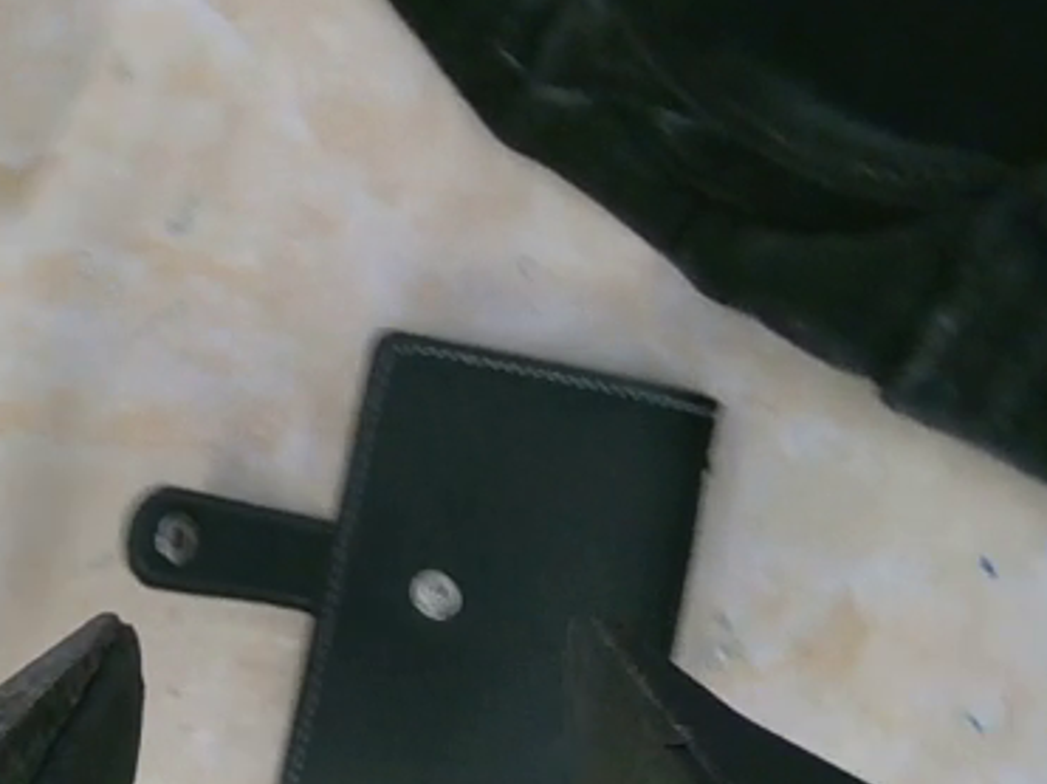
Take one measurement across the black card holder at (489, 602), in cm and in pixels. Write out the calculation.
True size ≈ 11.2 cm
Opposite edges: (132, 534), (669, 641)
Apparent size = √((669 − 132)² + (641 − 534)²) = 548 px
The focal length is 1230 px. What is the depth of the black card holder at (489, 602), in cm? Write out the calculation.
Depth = focal length × true size ÷ apparent size = 1230 × 11.2 ÷ 548 = 25.1 cm
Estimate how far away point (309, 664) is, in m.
0.256
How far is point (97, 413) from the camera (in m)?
0.279
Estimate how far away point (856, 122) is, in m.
0.217
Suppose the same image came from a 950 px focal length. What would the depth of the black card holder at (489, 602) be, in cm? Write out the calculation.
Depth = focal length × true size ÷ apparent size = 950 × 11.2 ÷ 548 = 19.4 cm
